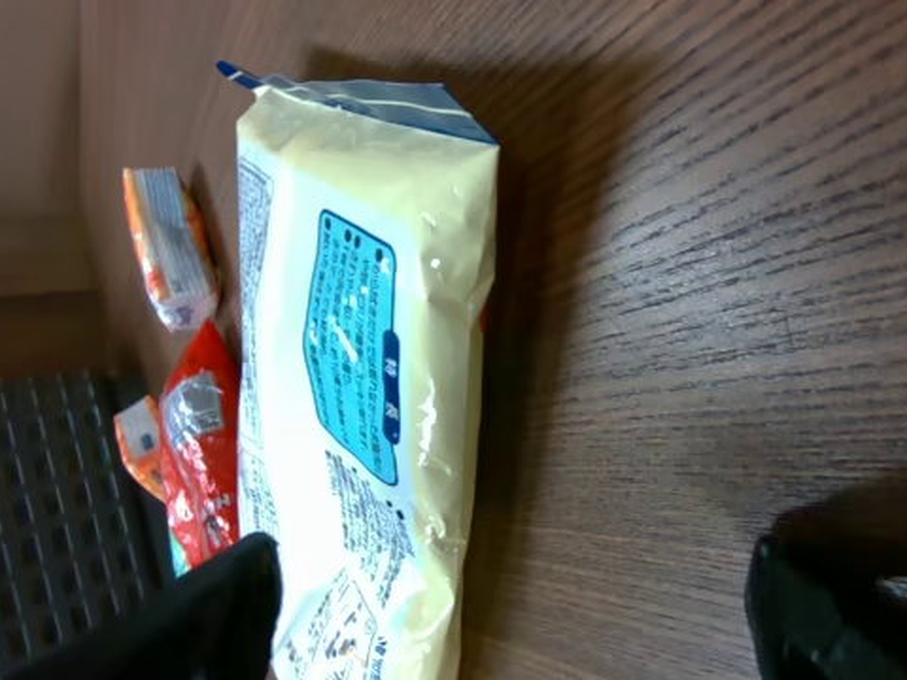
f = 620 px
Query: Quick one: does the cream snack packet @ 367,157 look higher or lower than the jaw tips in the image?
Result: The cream snack packet @ 367,157 is higher in the image.
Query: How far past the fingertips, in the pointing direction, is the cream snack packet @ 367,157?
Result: The forward offset of the cream snack packet @ 367,157 from the gripper's fingertips along the gripper's pointing direction is 0.057 m.
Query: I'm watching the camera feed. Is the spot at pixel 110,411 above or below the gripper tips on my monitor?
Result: The spot at pixel 110,411 appears above the gripper tips in the image.
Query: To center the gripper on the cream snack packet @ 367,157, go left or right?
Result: For alignment with the cream snack packet @ 367,157, the direction of travel is left.
